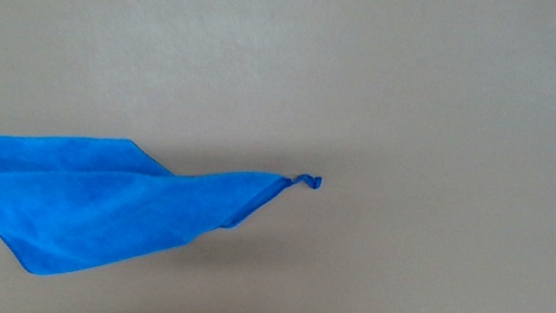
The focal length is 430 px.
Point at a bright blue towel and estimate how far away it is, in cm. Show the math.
Position in the image: (76, 203)
Opposite edges: (113, 139), (113, 261)
Size in pixels = 261 − 139 = 122 px
True size ≈ 13.5 cm
Depth = focal length × true size ÷ size in pixels = 430 × 13.5 ÷ 122 = 47.6 cm
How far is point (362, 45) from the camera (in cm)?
42.3
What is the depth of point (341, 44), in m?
0.422
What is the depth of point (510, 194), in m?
0.467
